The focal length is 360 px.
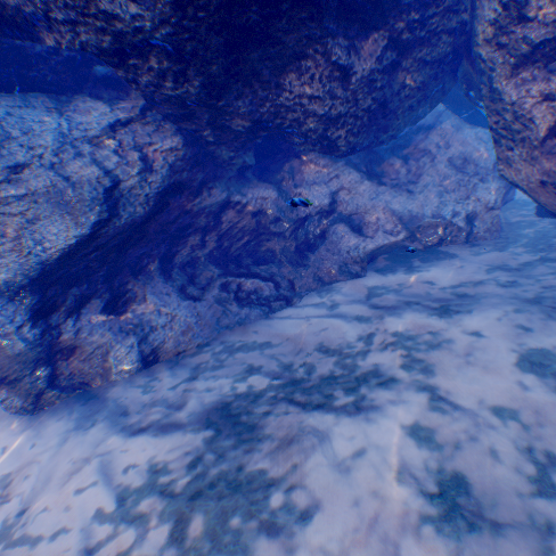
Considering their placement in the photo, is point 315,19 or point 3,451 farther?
point 3,451

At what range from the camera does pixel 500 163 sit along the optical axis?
15.6 ft

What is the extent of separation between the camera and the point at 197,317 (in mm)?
5344

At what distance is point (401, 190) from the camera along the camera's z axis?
21.1 feet

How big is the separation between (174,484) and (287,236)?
176 inches

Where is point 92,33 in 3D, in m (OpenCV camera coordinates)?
(-1.69, -2.26, 3.35)

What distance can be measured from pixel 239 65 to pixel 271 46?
0.41 meters

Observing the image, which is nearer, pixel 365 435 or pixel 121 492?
pixel 365 435

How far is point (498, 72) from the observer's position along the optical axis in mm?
4130

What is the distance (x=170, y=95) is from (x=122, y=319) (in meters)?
2.91

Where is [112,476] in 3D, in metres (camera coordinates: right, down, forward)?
(-1.41, 1.69, 3.38)

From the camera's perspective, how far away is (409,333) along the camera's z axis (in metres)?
3.98

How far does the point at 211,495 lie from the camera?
112 inches

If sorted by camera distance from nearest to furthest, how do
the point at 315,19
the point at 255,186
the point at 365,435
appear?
1. the point at 365,435
2. the point at 315,19
3. the point at 255,186

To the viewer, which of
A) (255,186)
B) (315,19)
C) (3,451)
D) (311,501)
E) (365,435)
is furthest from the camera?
(255,186)

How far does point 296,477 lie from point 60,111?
15.8ft

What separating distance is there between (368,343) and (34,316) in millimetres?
3822

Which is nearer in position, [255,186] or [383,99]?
[383,99]

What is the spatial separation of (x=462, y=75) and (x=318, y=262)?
3.77 metres

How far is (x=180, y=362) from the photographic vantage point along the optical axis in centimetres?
484

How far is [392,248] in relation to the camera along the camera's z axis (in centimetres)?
645

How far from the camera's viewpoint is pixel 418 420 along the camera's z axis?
9.47 ft

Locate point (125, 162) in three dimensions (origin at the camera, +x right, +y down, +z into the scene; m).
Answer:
(-1.86, -1.44, 4.58)
